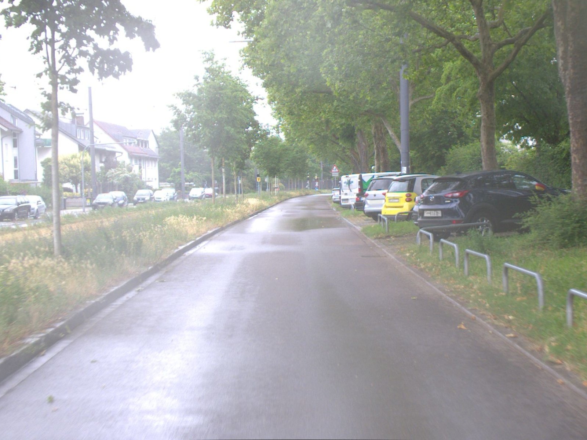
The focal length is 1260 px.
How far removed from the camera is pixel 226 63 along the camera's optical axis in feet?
165

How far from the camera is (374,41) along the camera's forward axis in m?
38.4

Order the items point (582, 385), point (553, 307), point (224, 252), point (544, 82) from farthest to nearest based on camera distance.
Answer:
point (544, 82)
point (224, 252)
point (553, 307)
point (582, 385)

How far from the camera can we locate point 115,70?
1850cm

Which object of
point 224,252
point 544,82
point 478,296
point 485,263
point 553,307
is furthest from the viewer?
point 544,82

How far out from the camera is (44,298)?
1329 cm

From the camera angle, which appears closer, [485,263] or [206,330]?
[206,330]

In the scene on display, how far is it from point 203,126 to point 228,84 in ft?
6.41

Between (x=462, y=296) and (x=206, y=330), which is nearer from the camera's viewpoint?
(x=206, y=330)

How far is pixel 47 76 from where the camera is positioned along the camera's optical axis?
17948 millimetres

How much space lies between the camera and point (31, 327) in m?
11.4

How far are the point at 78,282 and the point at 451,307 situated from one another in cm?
440

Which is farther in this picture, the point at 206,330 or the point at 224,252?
the point at 224,252

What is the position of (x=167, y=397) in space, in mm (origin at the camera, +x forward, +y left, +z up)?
(8577, 861, -1203)

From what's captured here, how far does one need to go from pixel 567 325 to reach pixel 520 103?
106ft

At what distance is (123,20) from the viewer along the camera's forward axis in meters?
18.1

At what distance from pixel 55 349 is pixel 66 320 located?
1287mm

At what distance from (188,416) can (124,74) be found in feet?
36.8

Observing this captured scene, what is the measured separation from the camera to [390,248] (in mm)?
26145

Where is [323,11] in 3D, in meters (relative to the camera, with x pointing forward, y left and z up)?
(32.12, -0.77, 5.31)

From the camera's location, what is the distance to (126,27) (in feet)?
60.8

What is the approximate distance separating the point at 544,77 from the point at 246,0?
468 inches

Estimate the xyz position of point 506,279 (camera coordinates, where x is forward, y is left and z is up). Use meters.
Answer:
(15.87, -2.69, -0.75)
